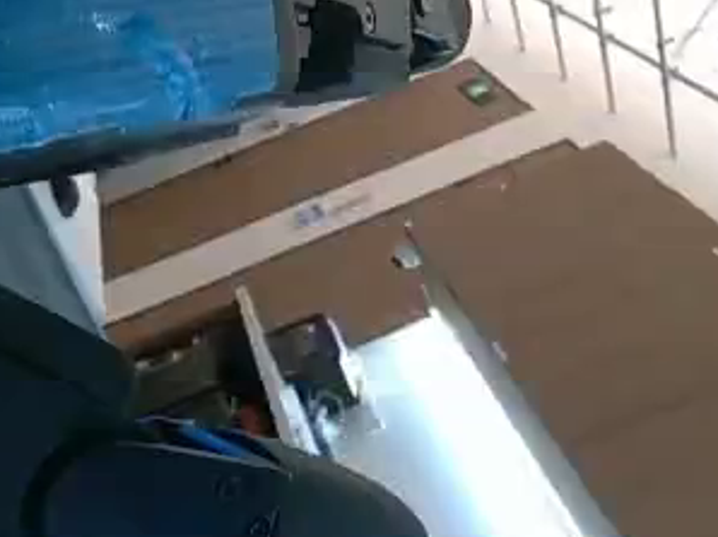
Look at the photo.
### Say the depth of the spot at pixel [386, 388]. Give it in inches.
120.5 in

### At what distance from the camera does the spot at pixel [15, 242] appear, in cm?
100.6 cm

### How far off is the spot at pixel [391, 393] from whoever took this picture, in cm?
303.9 cm

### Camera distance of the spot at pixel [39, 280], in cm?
102.4 cm

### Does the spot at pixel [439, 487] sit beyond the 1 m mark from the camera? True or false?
true

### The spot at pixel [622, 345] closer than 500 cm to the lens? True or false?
true

